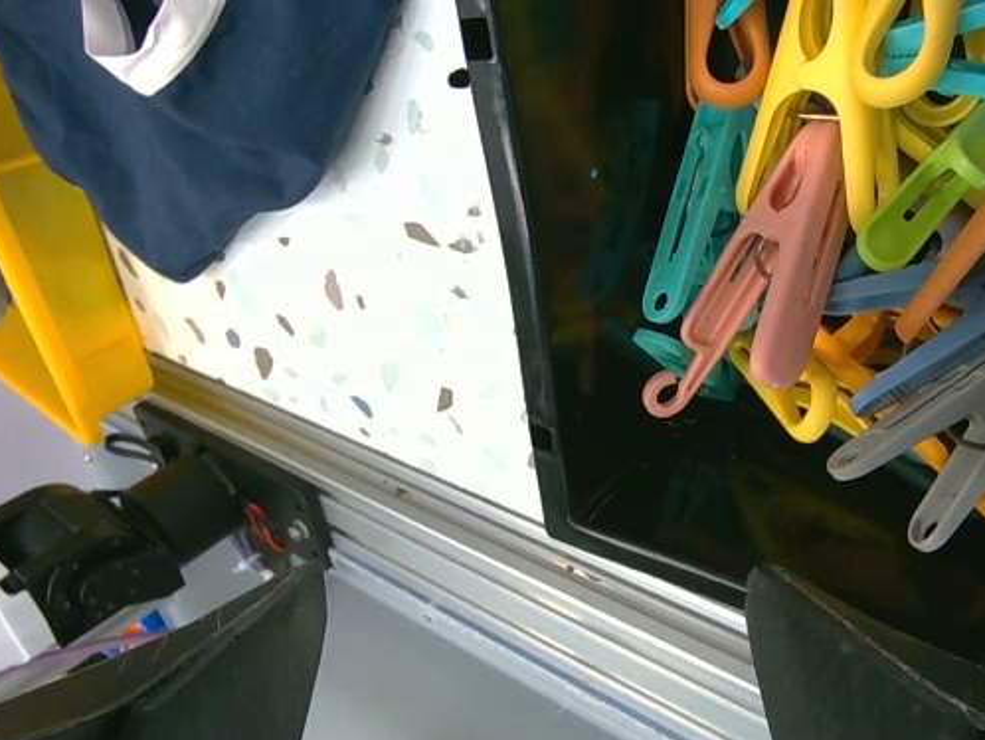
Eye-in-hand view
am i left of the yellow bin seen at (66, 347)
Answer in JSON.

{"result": false}

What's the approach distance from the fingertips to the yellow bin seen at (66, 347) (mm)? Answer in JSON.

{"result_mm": 283}

